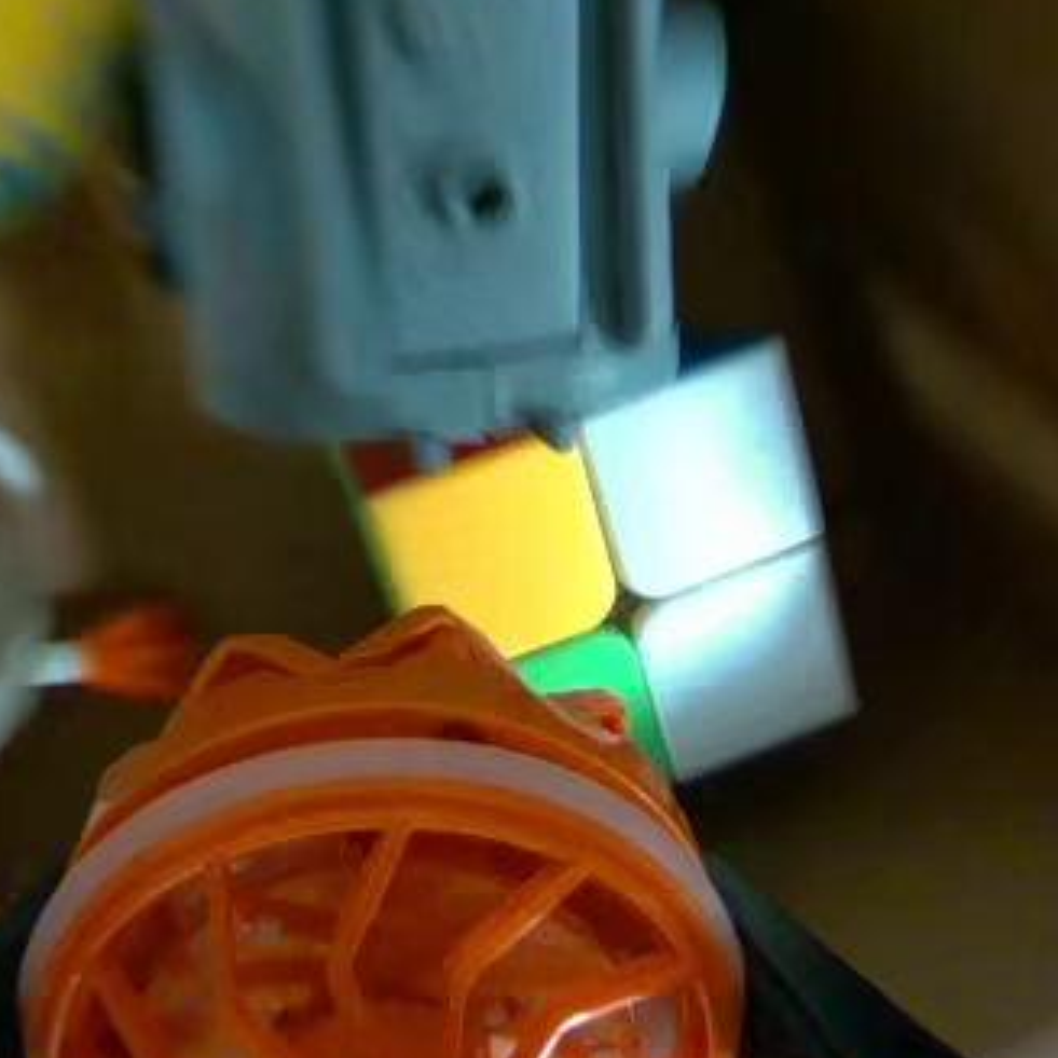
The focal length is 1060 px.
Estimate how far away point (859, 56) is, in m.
0.13
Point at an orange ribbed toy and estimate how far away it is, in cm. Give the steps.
Pixel: (386, 920)
Endpoints: (72, 867), (700, 867)
Span in the image = 700 - 72 = 628 px
Actual span ≈ 4.6 cm
Depth = focal length · actual span / span in the image = 1060 · 4.6 / 628 = 7.8 cm
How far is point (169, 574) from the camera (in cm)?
15.9
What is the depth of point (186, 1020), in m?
0.08
